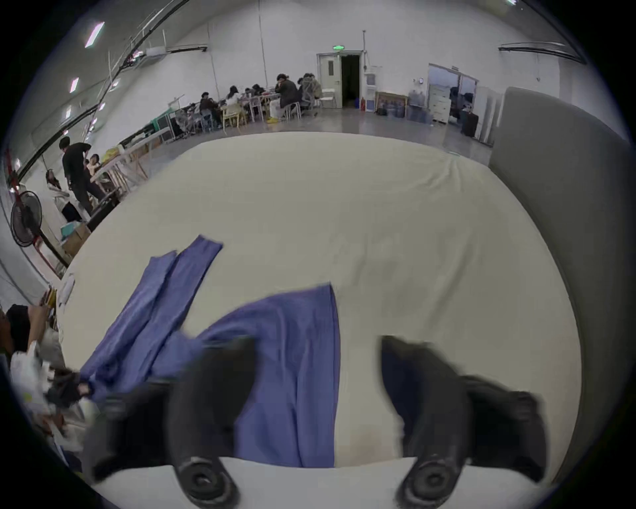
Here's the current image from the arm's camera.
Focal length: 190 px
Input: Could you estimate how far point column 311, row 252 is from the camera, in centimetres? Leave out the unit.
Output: 32.8
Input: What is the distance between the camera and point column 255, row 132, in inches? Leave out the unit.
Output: 131.3
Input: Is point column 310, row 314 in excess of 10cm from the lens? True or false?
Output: true
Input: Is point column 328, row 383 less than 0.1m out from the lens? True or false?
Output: false
